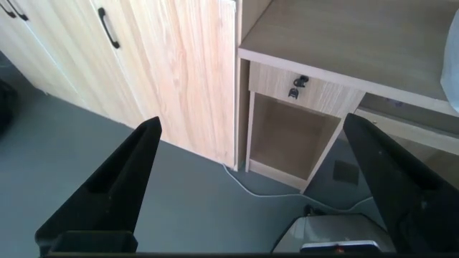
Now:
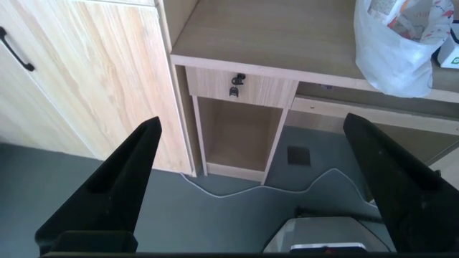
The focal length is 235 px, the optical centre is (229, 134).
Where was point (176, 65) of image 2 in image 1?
[242, 59]
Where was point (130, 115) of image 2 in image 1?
[189, 100]
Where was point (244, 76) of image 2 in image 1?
[307, 79]
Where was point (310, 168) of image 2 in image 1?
[356, 188]
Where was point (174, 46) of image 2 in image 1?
[243, 41]
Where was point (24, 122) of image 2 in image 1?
[100, 92]
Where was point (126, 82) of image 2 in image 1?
[192, 69]
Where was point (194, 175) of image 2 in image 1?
[235, 170]
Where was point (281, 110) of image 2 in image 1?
[339, 119]
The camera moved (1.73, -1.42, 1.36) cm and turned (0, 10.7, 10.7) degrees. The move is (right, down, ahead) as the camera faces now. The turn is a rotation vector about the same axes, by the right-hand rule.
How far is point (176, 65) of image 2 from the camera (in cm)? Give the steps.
In image 1: (242, 59)
Lens distortion: small
With the camera's turn undone = (242, 59) rotated by (0, -10.7, -10.7) degrees = (184, 61)
Disparity in x = 184 - 176 = 8 px, too small to triangulate
Estimated depth ≈ 61.0 cm
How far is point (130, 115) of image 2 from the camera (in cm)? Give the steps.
In image 1: (189, 100)
Lens distortion: small
With the camera's turn undone = (189, 100) rotated by (0, -10.7, -10.7) degrees = (136, 111)
Disparity in x = 136 - 130 = 6 px, too small to triangulate
Estimated depth ≈ 79.2 cm
